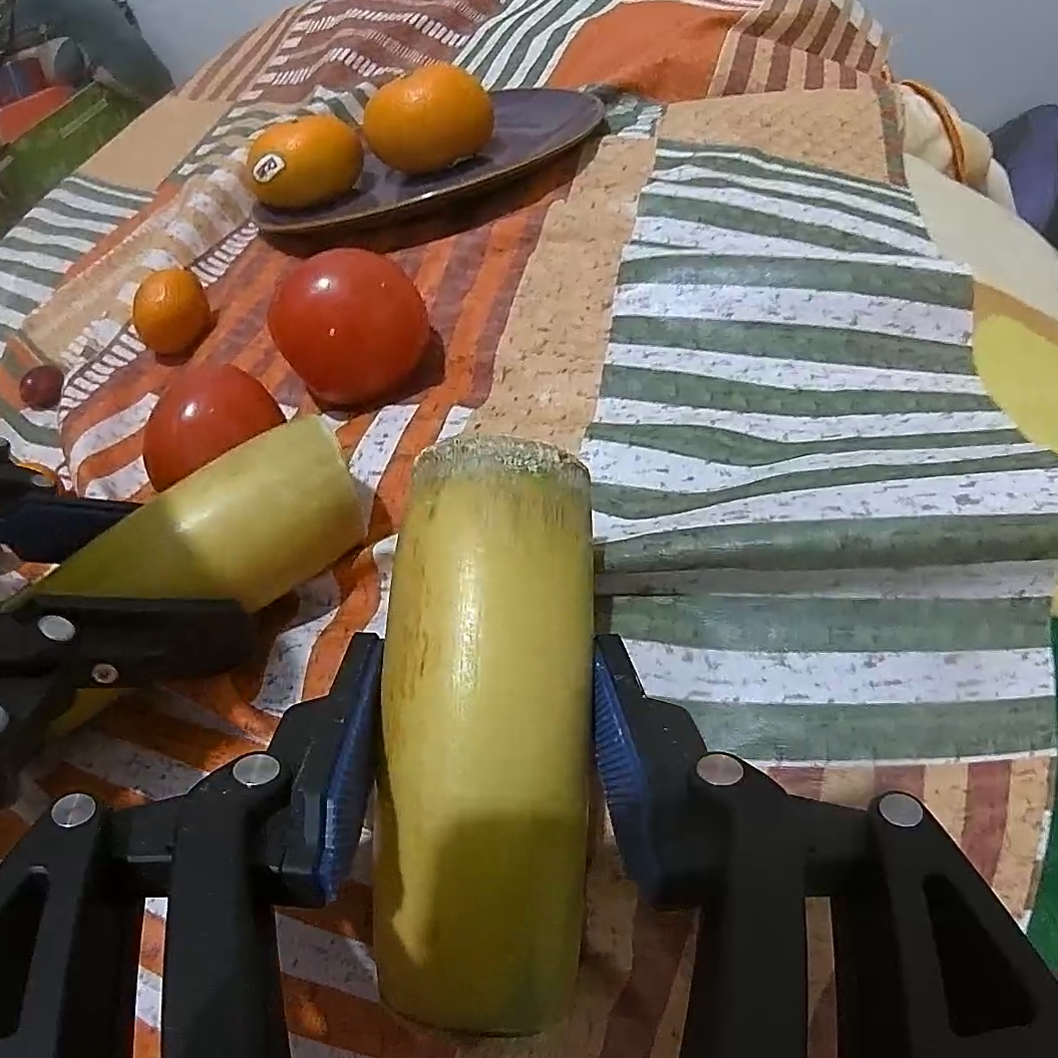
Operator: Could you figure out which of the tomato at pixel (350, 325) and the plate is farther away? Tell me briefly.
Robot: The plate, by depth.
Operator: Give your best guess for how wide the tomato at pixel (350, 325) is. Tell me briefly.
Robot: Something like 1.7 inches.
Operator: In this picture, how far from the camera is the large orange at pixel (428, 116)? Answer in a sentence.
Robot: I'd estimate 9.9 inches.
